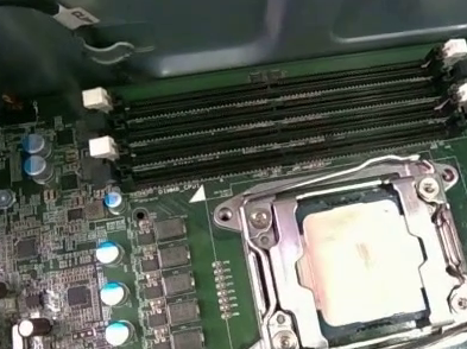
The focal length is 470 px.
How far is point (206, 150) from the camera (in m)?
0.189
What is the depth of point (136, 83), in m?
0.197
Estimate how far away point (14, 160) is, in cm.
18.4
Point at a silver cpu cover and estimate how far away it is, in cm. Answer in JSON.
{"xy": [353, 249], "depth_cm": 17.8}
